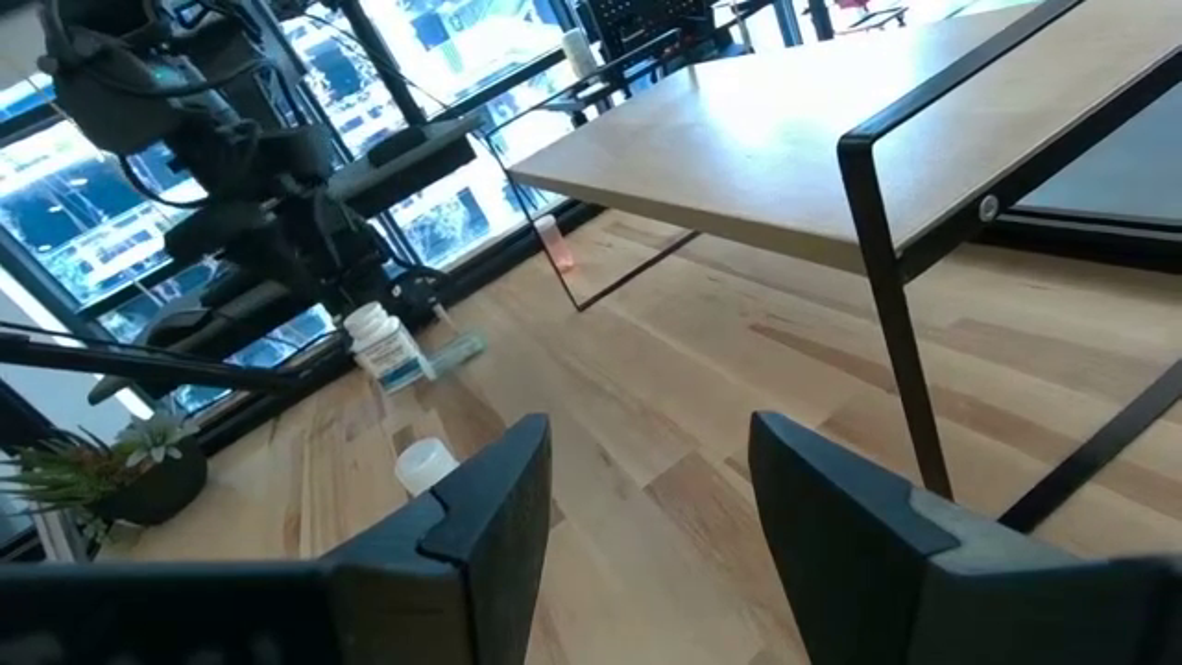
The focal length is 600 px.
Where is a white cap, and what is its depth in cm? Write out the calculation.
Position in the image: (429, 462)
Endpoints: (401, 481), (445, 447)
Span in the image = √((445 - 401)² + (481 - 447)²) = 56 px
Real span ≈ 3.1 cm
Distance = focal length · real span / span in the image = 600 · 3.1 / 56 = 33.2 cm
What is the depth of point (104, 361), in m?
0.61
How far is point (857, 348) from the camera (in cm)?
37.0
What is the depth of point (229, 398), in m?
0.74
